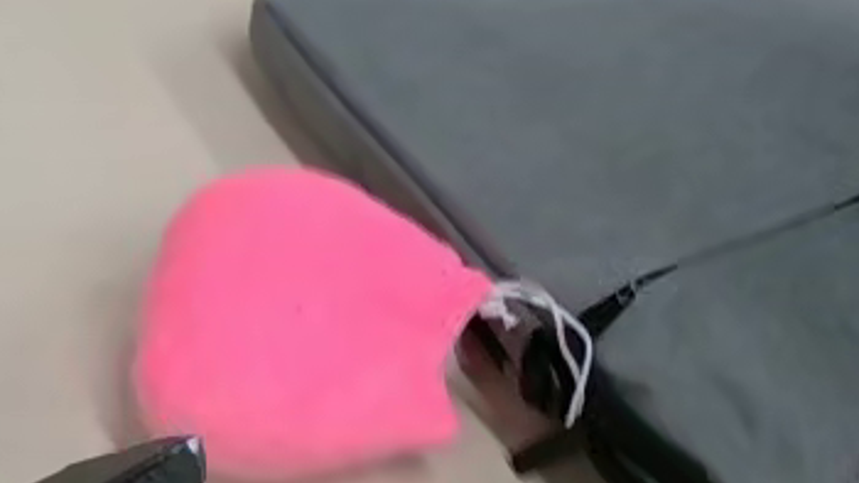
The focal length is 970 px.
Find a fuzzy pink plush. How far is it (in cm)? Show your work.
Location: (303, 315)
Opposite edges: (149, 294), (445, 366)
Apparent size = sqrt((445 - 149)^2 + (366 - 294)^2) = 305 px
Physical size: about 7.4 cm
Depth = focal length * physical size / apparent size = 970 * 7.4 / 305 = 23.5 cm
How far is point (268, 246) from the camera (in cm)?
23.7
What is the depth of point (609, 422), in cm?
24.5
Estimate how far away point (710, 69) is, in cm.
37.0
